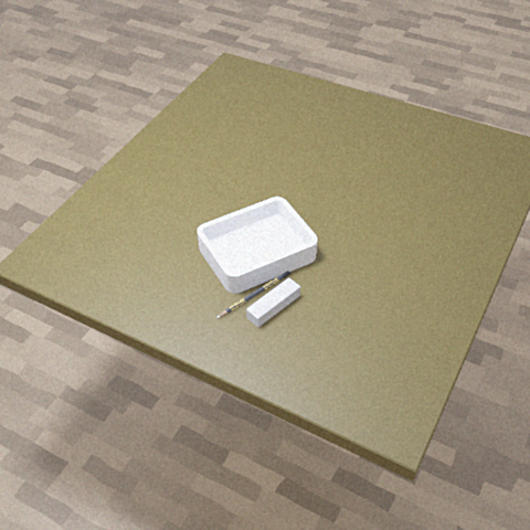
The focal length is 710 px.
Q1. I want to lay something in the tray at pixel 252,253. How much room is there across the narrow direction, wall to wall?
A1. 0.112 meters

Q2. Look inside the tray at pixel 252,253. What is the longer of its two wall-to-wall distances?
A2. 0.146 meters

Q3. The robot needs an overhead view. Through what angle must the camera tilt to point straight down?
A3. 43 deg

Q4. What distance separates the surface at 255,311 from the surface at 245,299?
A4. 0.043 meters

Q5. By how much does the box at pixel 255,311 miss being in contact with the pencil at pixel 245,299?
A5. 0.017 meters

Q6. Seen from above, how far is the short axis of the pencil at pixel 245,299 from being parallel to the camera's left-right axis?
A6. 51 deg

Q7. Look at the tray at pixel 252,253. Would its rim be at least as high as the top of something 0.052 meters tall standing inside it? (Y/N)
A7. N

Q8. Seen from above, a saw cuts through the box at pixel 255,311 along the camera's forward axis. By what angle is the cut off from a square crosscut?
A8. 44 deg

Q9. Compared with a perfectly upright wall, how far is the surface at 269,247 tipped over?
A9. 90 deg

